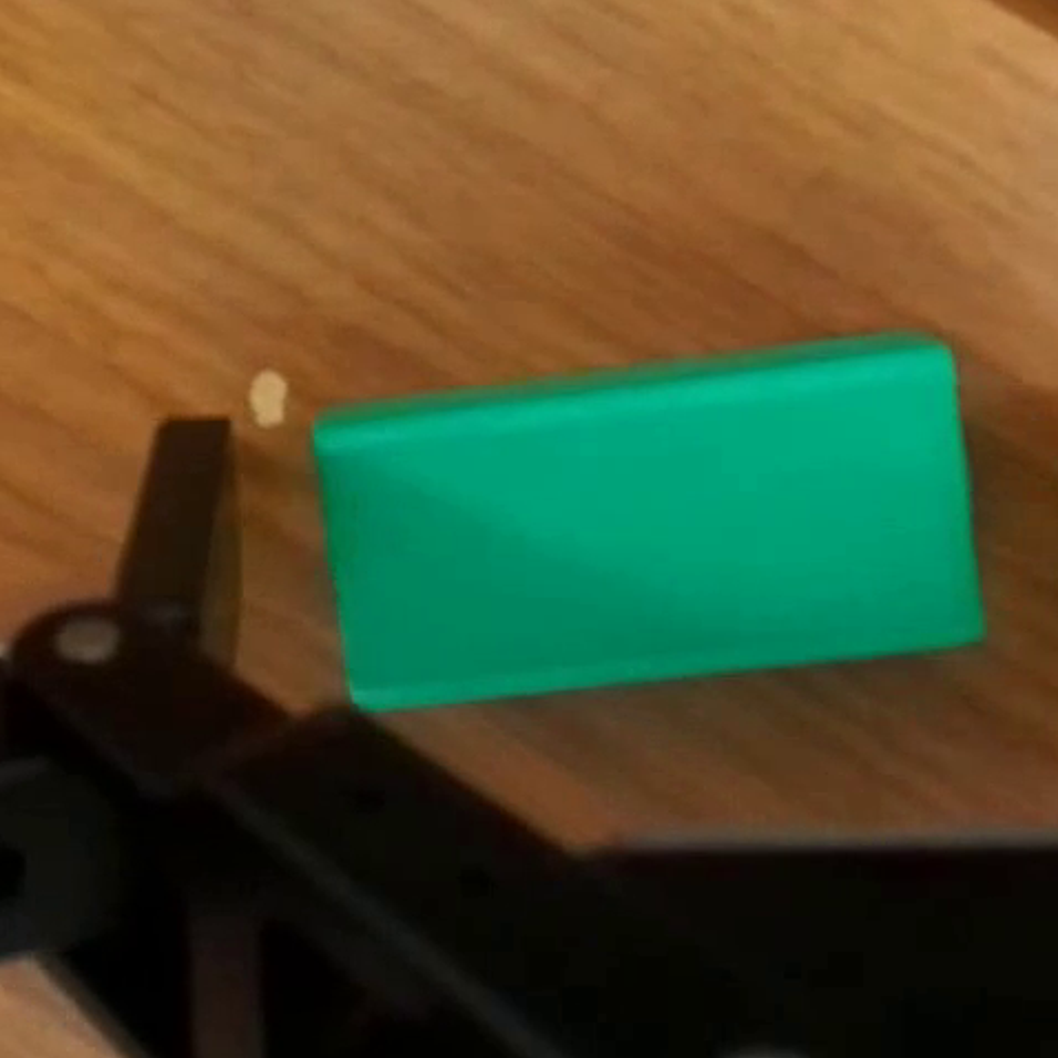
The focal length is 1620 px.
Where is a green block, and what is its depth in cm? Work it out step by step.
Pixel: (665, 521)
Opposite edges: (329, 562), (967, 485)
Apparent span = √((967 − 329)² + (562 − 485)²) = 643 px
Actual span ≈ 5.9 cm
Depth = focal length × actual span / apparent span = 1620 × 5.9 / 643 = 14.9 cm
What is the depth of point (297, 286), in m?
0.172
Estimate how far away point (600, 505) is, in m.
0.152
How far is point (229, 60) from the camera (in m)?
0.170
